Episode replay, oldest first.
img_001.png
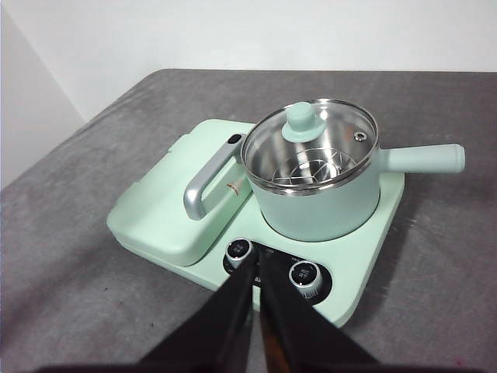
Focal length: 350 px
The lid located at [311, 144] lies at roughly thirty-eight centimetres from the camera.
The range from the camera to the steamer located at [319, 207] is thirty-seven centimetres.
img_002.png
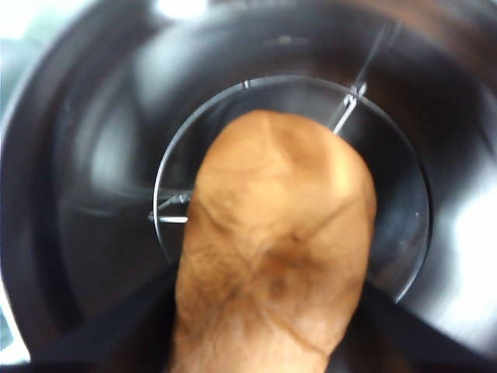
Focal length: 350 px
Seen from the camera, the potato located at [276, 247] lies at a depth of nine centimetres.
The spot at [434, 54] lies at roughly fourteen centimetres from the camera.
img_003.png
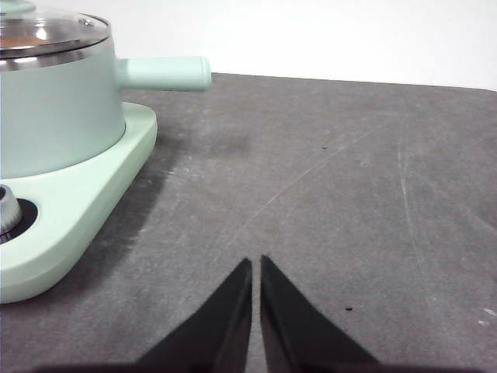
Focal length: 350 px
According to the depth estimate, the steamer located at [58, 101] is twenty-six centimetres from the camera.
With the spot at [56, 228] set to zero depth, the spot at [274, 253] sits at seven centimetres.
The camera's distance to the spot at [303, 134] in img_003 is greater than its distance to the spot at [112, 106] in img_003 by eighteen centimetres.
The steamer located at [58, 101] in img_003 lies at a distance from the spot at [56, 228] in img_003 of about nine centimetres.
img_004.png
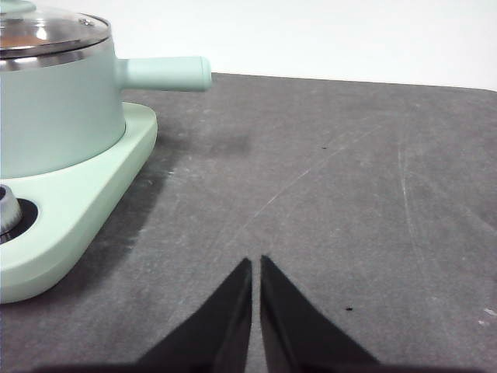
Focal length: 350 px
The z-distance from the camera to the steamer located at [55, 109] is twenty-six centimetres.
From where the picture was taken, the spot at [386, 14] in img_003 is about sixty-three centimetres away.
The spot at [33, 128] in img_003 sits twenty-five centimetres from the camera.
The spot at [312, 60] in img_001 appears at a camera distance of eighty-two centimetres.
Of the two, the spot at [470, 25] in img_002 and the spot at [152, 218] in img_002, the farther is the spot at [152, 218] in img_002.
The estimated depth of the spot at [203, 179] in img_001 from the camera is forty-four centimetres.
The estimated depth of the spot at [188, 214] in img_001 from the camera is forty-four centimetres.
